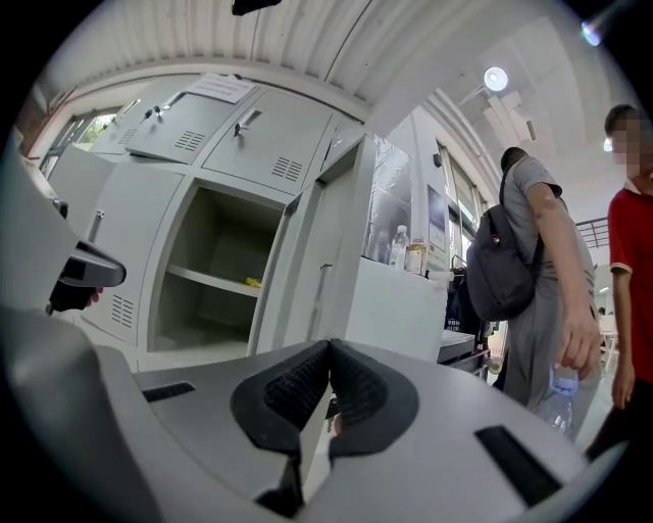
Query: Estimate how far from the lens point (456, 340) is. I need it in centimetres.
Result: 66 cm
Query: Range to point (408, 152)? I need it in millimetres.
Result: 1413 mm
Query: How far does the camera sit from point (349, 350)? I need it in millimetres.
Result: 95 mm
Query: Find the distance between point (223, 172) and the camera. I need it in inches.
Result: 12 in
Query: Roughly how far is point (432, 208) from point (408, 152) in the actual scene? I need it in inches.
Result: 28 in
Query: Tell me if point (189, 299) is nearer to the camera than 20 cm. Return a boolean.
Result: False
